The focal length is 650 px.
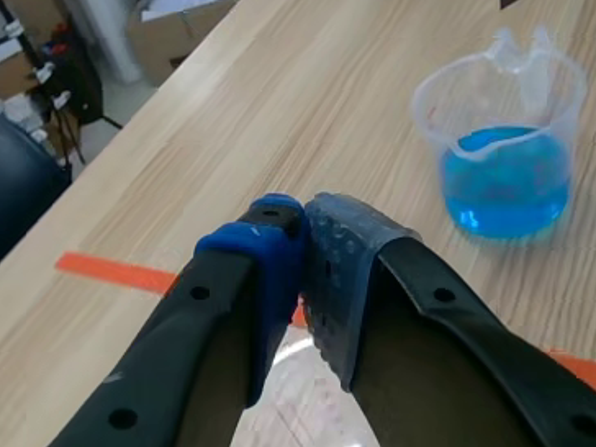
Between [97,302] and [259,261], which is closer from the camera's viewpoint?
[259,261]

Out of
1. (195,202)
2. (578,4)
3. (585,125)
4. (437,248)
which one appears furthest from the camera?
(578,4)

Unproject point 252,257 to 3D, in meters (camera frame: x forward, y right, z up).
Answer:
(0.100, -0.007, -0.005)

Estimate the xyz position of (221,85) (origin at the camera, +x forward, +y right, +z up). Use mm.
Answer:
(659, -79, 141)

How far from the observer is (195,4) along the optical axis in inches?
87.73

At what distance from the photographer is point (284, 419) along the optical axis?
335 mm

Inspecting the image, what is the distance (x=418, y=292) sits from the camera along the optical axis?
0.091 metres

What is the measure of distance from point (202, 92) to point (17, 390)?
0.358 m

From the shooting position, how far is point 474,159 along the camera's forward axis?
14.23 inches

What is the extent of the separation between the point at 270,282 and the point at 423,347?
0.095ft

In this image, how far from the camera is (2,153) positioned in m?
0.666

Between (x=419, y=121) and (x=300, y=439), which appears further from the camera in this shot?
(x=419, y=121)

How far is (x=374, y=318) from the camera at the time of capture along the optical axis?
104 mm

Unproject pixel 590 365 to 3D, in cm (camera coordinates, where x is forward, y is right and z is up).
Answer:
(33.1, 14.5, -7.1)

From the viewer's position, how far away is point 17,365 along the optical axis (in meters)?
0.440

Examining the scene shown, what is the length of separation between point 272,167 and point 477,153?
208 mm

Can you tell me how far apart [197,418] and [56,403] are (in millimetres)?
376

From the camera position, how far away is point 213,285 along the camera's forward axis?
0.091 metres

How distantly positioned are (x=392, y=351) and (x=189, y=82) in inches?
24.66

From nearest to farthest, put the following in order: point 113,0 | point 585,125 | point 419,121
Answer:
point 419,121, point 585,125, point 113,0

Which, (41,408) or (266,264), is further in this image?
(41,408)

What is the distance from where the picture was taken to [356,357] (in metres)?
0.111

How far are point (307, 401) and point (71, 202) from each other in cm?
34.0
